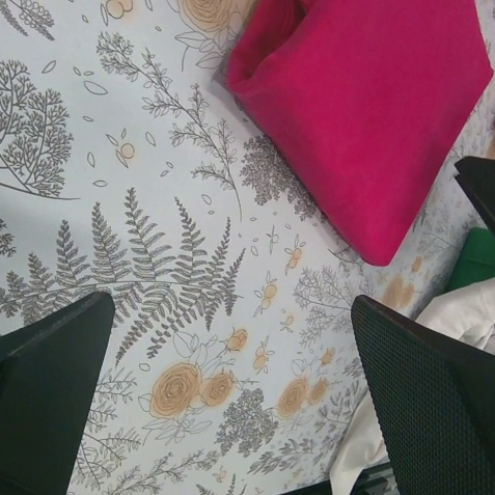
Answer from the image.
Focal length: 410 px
**How far left or right should I steer the arm to line up with the red cloth located at (363, 88), in inches? Answer in a sentence.**
It's 3.3 inches to the right.

**After a 10 inches push forward along its pointing axis, is the end effector still shy of the red cloth located at (363, 88)?**
no

